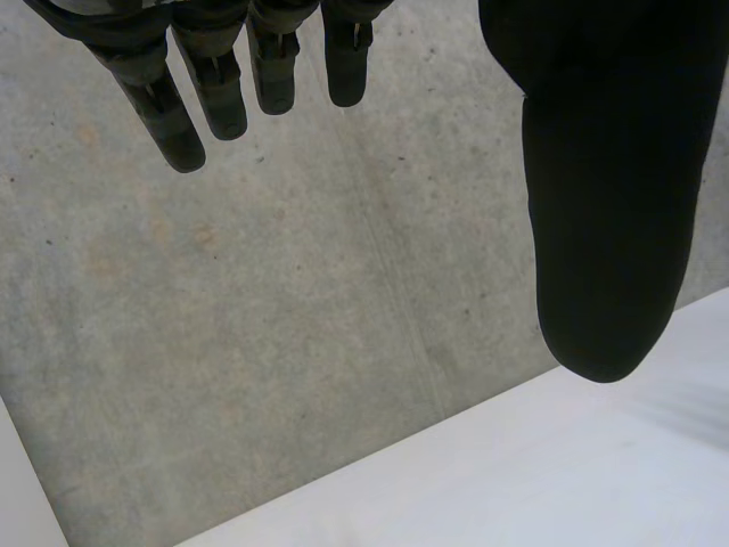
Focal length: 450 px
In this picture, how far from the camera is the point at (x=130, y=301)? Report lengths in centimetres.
About 63.2 centimetres from the camera.

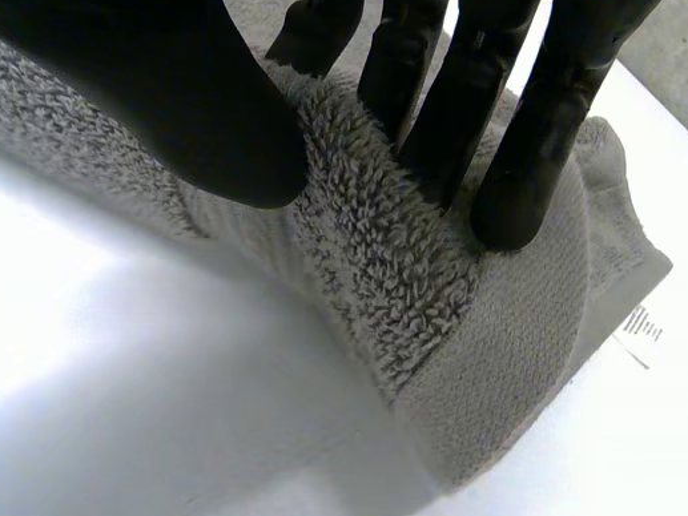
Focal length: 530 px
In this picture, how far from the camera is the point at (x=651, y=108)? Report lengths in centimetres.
About 53.6 centimetres from the camera.

